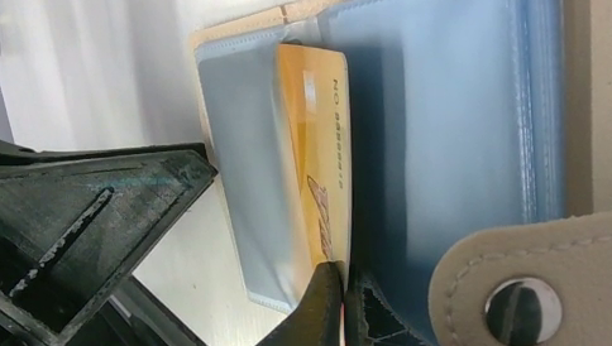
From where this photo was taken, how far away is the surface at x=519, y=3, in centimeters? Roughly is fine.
9 cm
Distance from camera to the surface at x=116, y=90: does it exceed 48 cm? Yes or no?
No
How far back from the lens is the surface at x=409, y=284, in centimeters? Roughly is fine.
13 cm
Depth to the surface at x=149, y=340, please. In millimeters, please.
360 mm
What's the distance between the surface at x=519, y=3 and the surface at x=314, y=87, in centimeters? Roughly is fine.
6 cm
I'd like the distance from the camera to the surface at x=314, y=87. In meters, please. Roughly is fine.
0.14 m
